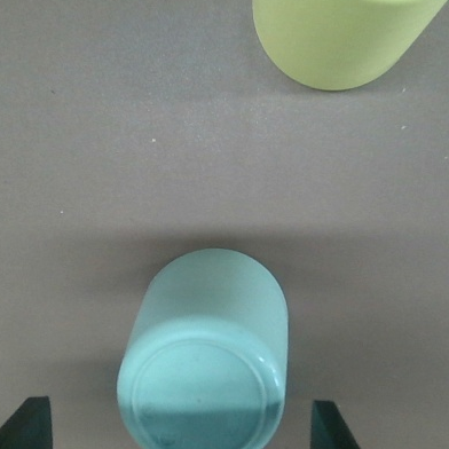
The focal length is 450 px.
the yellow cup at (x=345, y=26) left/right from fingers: Right: 5.3 centimetres
